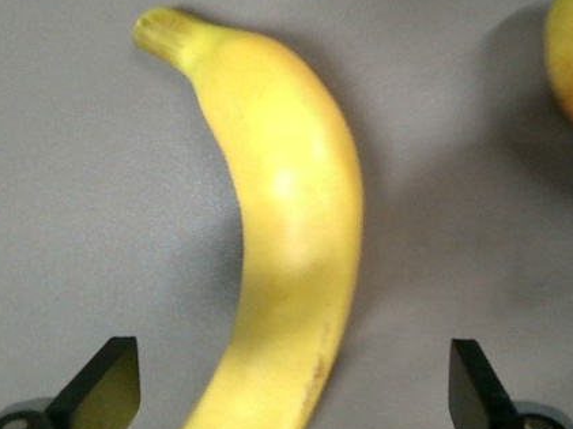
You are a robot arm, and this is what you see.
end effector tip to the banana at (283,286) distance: 3.0cm
